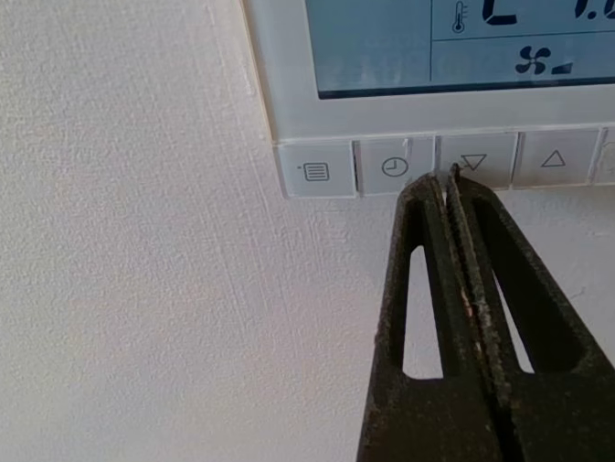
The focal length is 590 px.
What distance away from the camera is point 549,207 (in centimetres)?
14.6

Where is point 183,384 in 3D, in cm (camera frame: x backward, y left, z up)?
(-20.4, 4.1, -5.2)

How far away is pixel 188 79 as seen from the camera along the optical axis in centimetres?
13.0

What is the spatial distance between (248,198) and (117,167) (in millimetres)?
32

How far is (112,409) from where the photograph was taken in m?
0.215

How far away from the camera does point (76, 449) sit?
234 mm

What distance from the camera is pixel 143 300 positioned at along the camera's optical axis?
17.7 cm

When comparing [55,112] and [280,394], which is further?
[280,394]

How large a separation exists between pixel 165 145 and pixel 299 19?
56mm

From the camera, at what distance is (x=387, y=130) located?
11.2cm

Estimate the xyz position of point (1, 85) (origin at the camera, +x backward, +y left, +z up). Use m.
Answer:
(-0.132, 0.065, 0.031)

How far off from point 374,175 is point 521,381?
0.179 ft

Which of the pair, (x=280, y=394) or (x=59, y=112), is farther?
(x=280, y=394)

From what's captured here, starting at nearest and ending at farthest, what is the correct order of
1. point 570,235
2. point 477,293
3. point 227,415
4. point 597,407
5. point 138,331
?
1. point 597,407
2. point 477,293
3. point 570,235
4. point 138,331
5. point 227,415

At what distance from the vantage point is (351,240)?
0.522 ft

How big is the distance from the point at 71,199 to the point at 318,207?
0.061 metres

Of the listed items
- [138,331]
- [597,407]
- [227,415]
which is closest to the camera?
[597,407]

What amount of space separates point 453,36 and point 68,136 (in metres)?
0.091

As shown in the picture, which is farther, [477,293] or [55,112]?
[55,112]

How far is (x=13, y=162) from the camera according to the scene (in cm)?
14.6

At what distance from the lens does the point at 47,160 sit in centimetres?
14.5

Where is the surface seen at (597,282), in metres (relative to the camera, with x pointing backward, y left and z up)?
(-0.164, -0.084, -0.015)

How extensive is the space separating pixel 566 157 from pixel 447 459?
0.229ft
